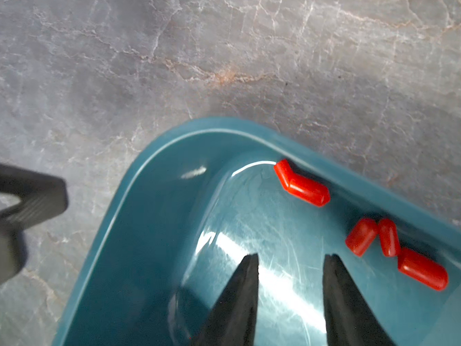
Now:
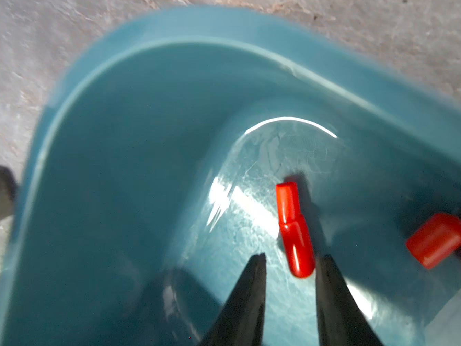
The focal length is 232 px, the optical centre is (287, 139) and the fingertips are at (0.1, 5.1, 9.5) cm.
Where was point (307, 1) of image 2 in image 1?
[281, 74]
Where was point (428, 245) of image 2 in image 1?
[357, 241]
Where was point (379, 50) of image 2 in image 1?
[326, 105]
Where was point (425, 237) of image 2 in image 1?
[355, 236]
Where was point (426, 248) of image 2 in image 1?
[356, 243]
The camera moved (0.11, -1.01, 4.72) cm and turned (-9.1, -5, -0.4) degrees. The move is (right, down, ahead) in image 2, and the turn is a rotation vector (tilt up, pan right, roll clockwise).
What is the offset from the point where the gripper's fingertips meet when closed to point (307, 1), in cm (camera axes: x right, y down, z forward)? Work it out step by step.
Same point in image 1: (281, 74)
Lens distortion: small, but non-square pixels can throw off triangulation
Depth ≈ 9.6 cm
Right of the camera ≈ 0.8 cm
Down from the camera ≈ -5.3 cm
From the fingertips = (right, down, depth) - fingertips = (0.8, -5.3, 9.6) - (0.1, 5.1, 9.5) = (0.7, -10.4, 0.1) cm
Is that point where the fingertips would close? no
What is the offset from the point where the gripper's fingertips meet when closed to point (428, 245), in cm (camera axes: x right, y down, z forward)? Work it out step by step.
Same point in image 1: (357, 241)
Lens distortion: small
With the camera's turn undone = (357, 241) rotated by (9.1, 5, 0.4) degrees = (375, 202)
Parallax in x = 375 - 428 = -53 px
Pixels from centre = 375 - 287 = 88 px
Depth = (focal length × move right - pixels from centre × move ahead) / parallax = (232 × 0.11 - 88 × 4.72) / (-53) = (25.52 - 415.36) / (-53) = -389.84 / (-53) = 7.4 cm
Right of the camera ≈ 4.5 cm
Down from the camera ≈ 3.1 cm
From the fingertips = (right, down, depth) - fingertips = (4.5, 3.1, 7.4) - (0.1, 5.1, 9.5) = (4.4, -2.0, -2.1) cm
Is that point where the fingertips would close? no
